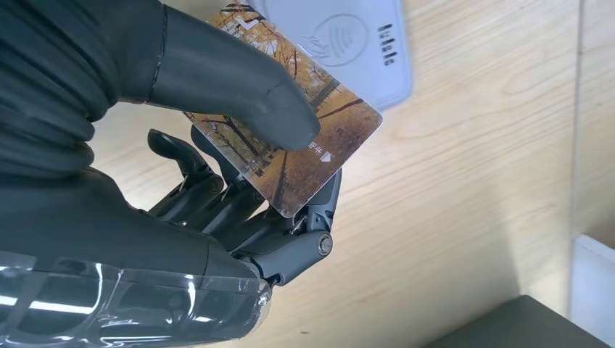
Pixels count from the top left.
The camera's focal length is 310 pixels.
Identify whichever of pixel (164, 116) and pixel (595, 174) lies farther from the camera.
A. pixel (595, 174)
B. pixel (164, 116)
A.

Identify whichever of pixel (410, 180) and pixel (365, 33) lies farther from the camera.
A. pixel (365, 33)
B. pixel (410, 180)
B.

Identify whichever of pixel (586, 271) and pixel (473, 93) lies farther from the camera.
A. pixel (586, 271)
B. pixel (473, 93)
A.

